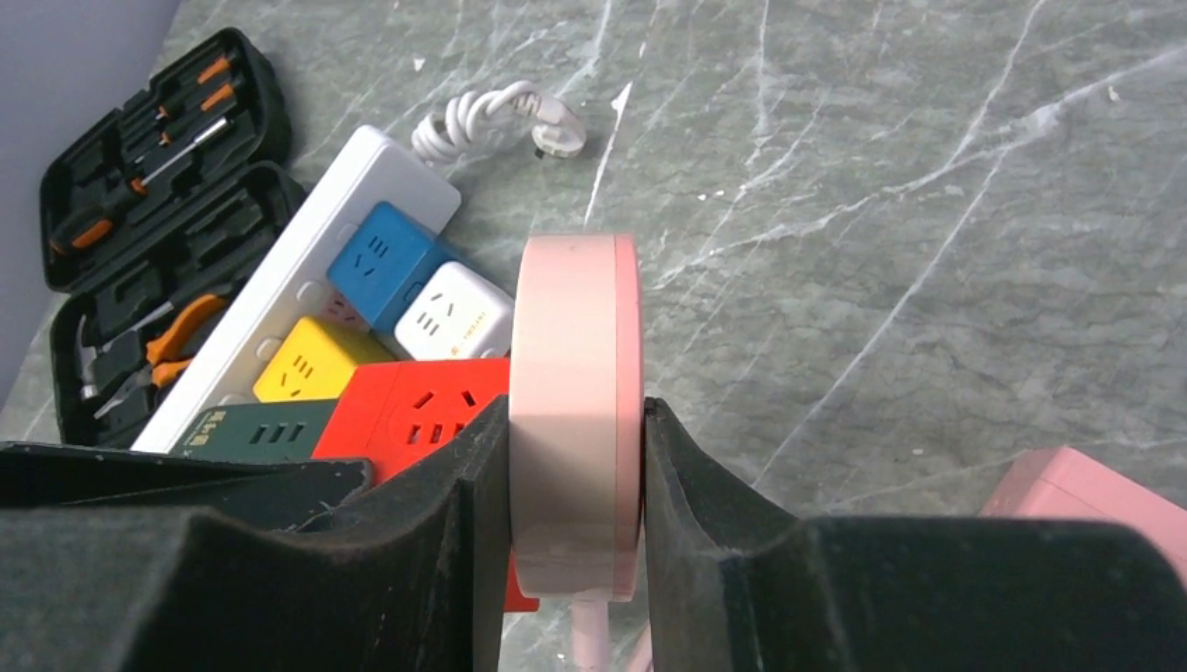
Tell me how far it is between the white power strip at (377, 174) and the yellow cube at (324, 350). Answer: 10.7 cm
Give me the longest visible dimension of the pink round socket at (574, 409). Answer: 8.7 cm
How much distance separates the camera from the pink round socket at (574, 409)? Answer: 12.5 cm
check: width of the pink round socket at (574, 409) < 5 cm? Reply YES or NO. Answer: YES
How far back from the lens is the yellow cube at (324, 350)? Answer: 35.3 cm
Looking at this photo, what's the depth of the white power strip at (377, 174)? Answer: 35.3 cm
